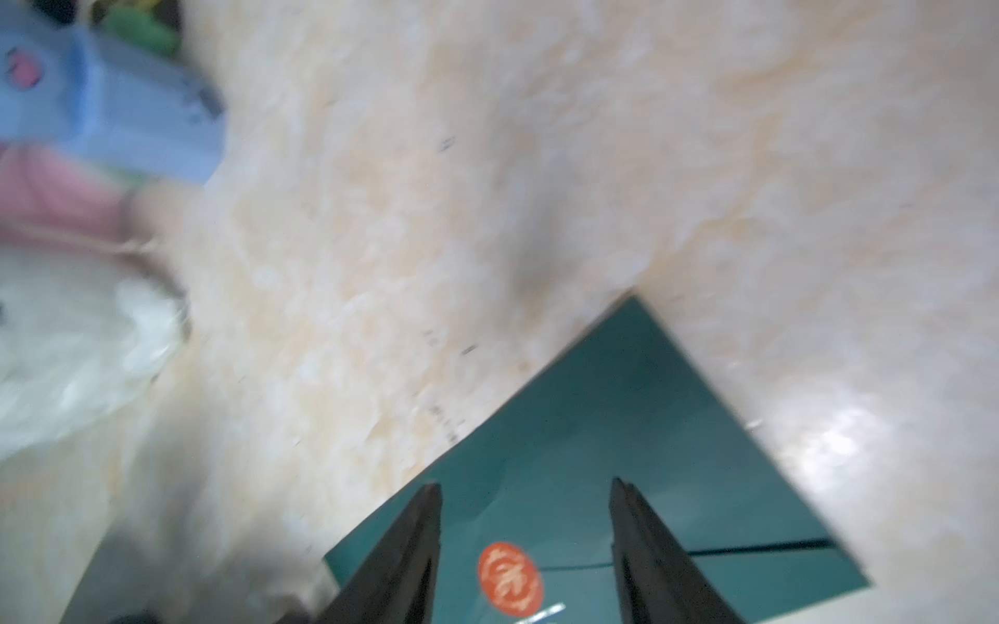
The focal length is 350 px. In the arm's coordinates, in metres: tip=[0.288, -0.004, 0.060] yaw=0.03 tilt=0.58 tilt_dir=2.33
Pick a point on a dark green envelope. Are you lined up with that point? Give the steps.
Dark green envelope: pixel (619, 412)
Going straight down, the gripper lands at: (566, 432)
Error right in the image ≈ 0.020 m
Error up in the image ≈ 0.010 m
Image right, in the arm's axes = (cos(yaw), sin(yaw)) = (cos(0.03), sin(0.03)) = (1.000, 0.030)
Image up, in the arm's axes = (-sin(yaw), cos(yaw)) = (-0.030, 1.000)
Move = error right × image right + error up × image up = 0.020 × (1.000, 0.030) + 0.010 × (-0.030, 1.000) = (0.020, 0.011) m
Target = tip + move = (0.288, -0.004) + (0.020, 0.011) = (0.308, 0.007) m
Distance to move = √(0.020² + 0.011²) = 0.023 m
Lined up (within 0.02 m)? 0.023 ≥ 0.02, so no
